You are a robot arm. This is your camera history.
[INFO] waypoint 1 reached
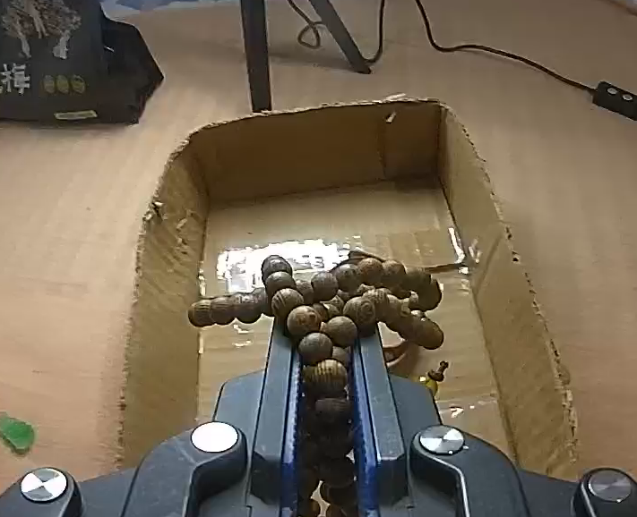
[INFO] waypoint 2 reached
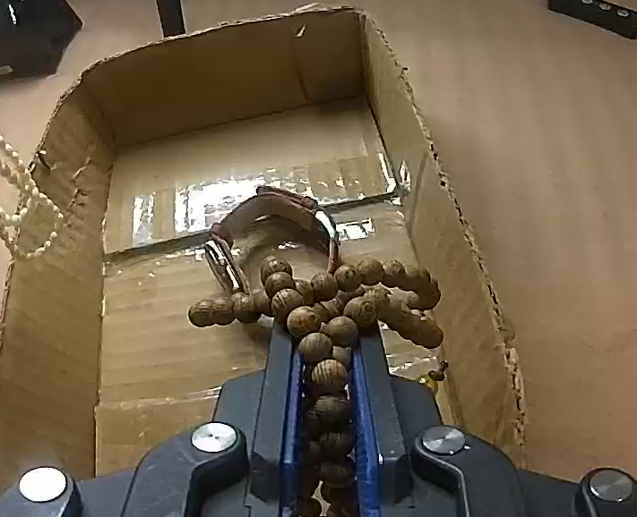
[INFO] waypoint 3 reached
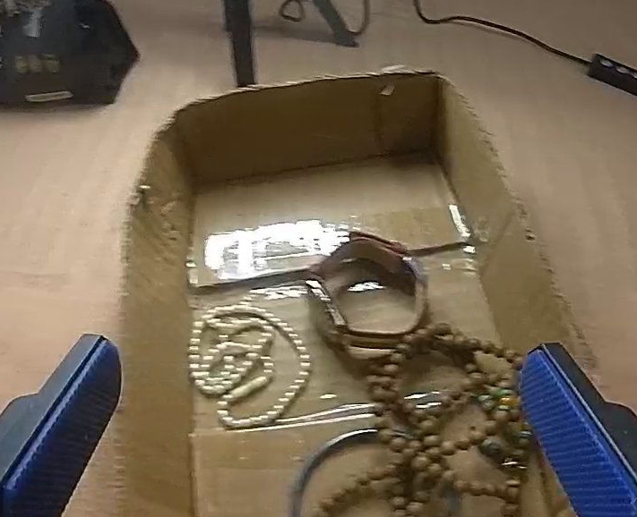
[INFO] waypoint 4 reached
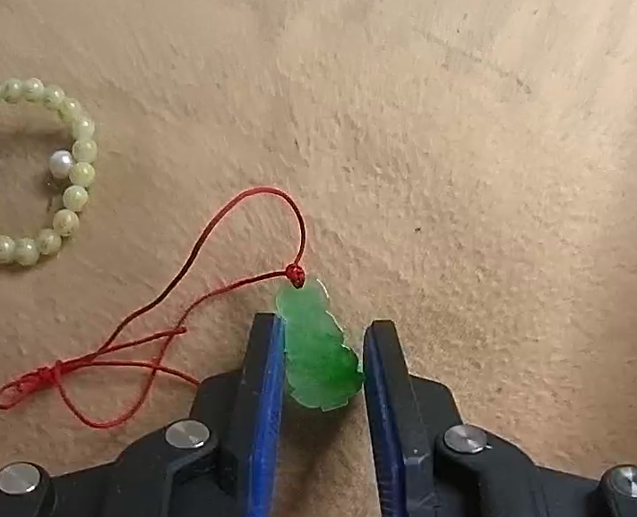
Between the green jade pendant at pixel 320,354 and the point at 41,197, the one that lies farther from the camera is the point at 41,197.
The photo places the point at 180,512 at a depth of 2.6 inches.
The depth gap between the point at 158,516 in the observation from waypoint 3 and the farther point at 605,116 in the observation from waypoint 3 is 6.4 inches.
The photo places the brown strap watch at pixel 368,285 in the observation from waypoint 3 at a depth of 11.5 inches.
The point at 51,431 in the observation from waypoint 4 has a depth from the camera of 5.1 inches.
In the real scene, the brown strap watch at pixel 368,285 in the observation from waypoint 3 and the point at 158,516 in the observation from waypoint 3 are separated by 6.2 inches, point to point.
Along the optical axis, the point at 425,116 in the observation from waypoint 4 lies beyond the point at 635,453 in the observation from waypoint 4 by 1.4 inches.
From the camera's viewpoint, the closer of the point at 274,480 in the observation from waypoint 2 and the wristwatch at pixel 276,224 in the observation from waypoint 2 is the point at 274,480 in the observation from waypoint 2.
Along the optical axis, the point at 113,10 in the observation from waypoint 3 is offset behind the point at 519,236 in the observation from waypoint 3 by 6.4 inches.
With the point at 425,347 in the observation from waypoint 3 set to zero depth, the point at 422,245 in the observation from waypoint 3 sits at 1.6 inches.
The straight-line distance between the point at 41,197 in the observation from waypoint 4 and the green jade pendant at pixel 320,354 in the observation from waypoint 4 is 3.8 inches.
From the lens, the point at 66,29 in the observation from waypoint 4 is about 6.9 inches away.
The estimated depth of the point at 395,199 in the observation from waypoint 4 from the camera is 6.1 inches.
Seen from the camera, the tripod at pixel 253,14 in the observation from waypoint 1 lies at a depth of 14.9 inches.
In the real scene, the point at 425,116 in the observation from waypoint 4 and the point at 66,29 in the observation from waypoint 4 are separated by 5.3 inches, point to point.
